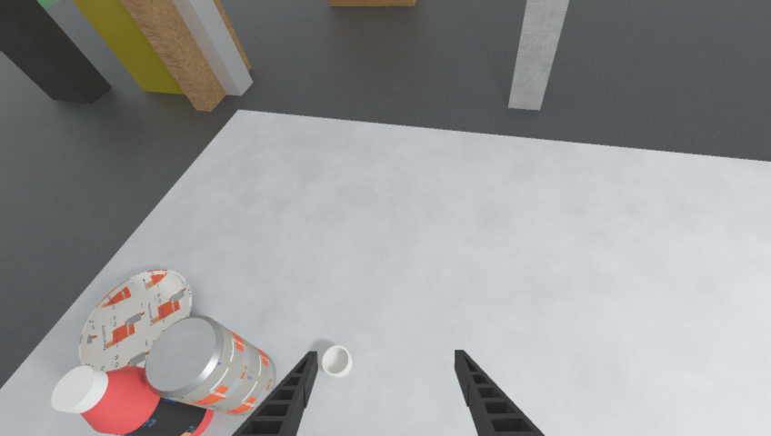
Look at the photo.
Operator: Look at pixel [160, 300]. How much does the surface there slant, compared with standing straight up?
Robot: 90°.
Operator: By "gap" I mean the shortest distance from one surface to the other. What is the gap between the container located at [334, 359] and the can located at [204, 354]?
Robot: 2 inches.
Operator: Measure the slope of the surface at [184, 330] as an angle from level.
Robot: 0°.
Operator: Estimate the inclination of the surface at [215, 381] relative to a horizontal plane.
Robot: 90°.
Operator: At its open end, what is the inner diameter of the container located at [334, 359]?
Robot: 1 inch.
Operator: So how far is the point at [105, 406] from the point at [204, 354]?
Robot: 3 inches.
